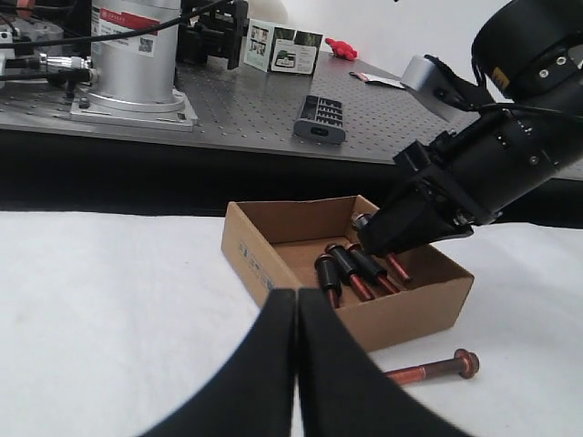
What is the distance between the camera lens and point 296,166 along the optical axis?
20.29 inches

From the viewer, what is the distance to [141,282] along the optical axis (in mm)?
333

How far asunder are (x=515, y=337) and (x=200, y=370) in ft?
0.84

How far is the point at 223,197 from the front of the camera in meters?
0.50

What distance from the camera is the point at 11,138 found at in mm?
410

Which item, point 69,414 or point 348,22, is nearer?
point 69,414

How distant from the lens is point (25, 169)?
425mm

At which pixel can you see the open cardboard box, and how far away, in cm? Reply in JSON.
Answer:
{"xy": [274, 274], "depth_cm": 31.0}

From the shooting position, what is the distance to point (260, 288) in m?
0.33

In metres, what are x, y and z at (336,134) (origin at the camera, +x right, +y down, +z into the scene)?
(0.057, -0.082, 0.569)

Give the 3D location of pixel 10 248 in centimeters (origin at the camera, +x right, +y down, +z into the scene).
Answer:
(-20.8, 3.7, 33.6)

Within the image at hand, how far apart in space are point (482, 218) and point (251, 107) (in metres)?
0.41

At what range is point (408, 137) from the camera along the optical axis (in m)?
0.69

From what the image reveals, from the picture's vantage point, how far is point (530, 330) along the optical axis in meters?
0.38

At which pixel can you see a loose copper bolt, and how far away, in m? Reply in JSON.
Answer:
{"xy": [428, 369], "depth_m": 0.304}

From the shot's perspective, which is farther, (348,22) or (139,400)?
(348,22)

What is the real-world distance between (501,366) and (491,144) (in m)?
0.17

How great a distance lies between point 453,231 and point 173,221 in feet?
0.81

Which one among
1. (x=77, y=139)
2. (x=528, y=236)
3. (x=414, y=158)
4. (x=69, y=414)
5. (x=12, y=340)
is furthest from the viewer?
(x=528, y=236)
